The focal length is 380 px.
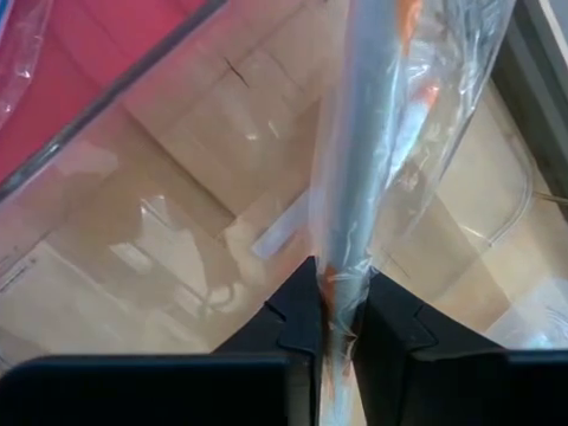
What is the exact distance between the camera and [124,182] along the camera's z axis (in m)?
0.145

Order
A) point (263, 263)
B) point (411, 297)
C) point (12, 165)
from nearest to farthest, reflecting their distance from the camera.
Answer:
point (411, 297) → point (12, 165) → point (263, 263)

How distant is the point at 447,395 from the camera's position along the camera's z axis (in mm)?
49

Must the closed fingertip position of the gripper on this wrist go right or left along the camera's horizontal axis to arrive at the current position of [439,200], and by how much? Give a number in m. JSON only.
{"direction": "right", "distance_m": 0.057}

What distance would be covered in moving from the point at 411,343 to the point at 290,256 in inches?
4.24

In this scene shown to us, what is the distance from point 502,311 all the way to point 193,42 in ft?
0.661

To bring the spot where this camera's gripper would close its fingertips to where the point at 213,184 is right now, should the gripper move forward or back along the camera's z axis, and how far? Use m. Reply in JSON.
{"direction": "forward", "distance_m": 0.044}

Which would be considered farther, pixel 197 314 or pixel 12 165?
pixel 197 314

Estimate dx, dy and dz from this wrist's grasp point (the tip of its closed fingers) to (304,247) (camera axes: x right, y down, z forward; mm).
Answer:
(-7, -3, 59)

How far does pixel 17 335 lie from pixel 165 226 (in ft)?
0.225

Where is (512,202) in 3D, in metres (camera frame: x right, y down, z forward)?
(0.115, -0.005, 0.188)

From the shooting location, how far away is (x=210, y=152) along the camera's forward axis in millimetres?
149

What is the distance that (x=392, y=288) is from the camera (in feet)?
0.272

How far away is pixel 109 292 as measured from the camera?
0.509 ft

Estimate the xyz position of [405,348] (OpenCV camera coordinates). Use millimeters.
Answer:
(20, 22, 61)

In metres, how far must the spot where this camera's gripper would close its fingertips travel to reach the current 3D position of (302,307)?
0.037

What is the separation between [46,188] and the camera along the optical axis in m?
0.140

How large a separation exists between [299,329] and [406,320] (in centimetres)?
1.9

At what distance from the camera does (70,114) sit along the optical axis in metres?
0.136

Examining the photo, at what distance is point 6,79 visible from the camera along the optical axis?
12.8cm

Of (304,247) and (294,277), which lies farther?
(304,247)

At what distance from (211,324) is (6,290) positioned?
76mm

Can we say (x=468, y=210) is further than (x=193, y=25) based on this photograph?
Yes

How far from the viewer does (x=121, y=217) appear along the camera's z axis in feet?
0.488

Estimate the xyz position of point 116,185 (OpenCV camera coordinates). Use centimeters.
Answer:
(-6.1, -1.0, 14.5)

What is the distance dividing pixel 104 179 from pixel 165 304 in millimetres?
55

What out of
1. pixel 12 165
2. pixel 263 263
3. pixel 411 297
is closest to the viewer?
pixel 411 297
